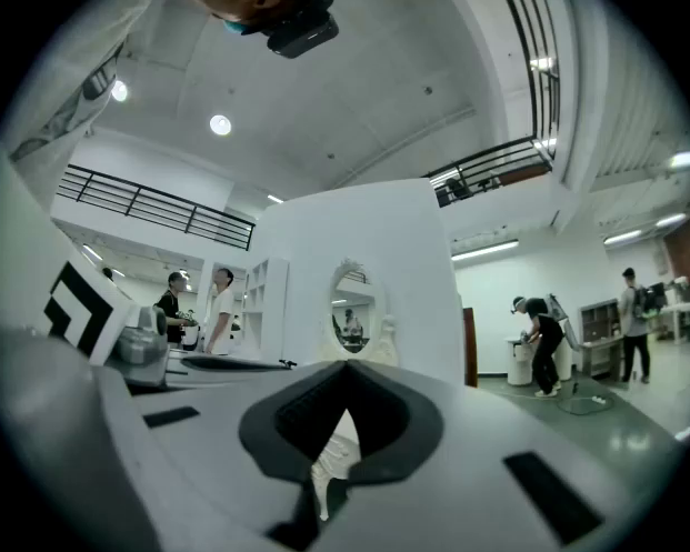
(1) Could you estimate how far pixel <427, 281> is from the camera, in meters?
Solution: 0.83 meters.
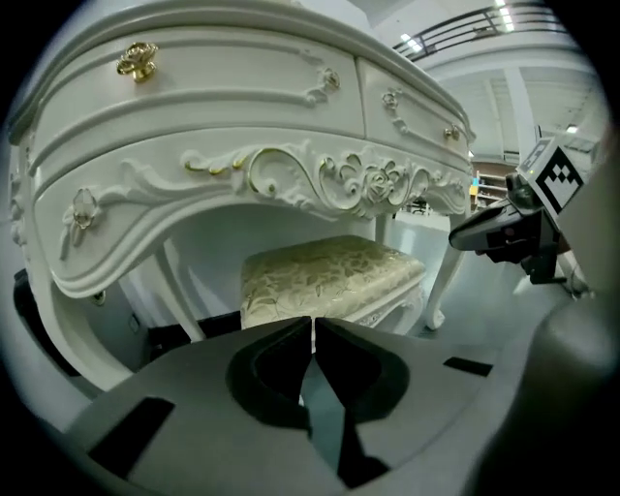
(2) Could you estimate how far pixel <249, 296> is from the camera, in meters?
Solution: 0.19 meters.
